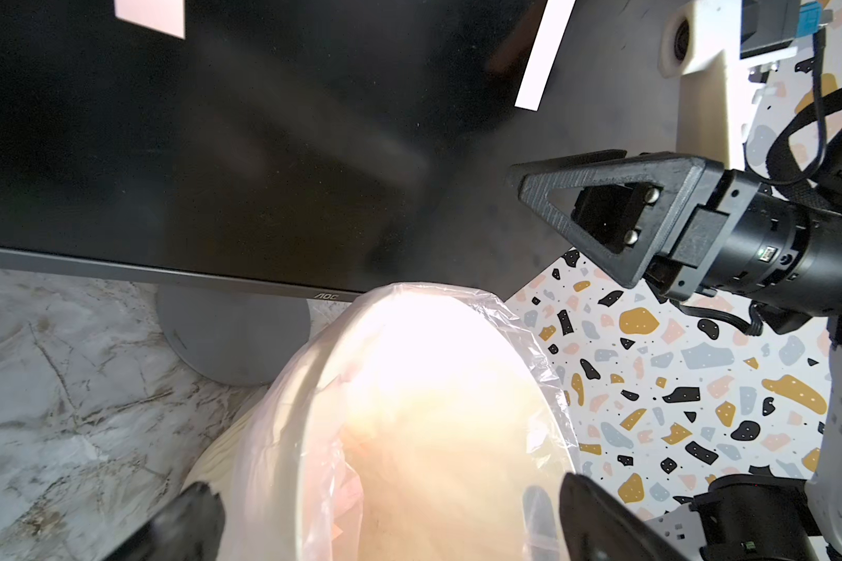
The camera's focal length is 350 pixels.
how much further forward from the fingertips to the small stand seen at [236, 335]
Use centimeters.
31.6 cm ahead.
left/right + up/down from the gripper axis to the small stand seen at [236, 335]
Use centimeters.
Shift 20.0 cm to the left and 15.8 cm down.
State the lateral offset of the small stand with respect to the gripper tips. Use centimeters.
Probably 20.0 cm to the left.
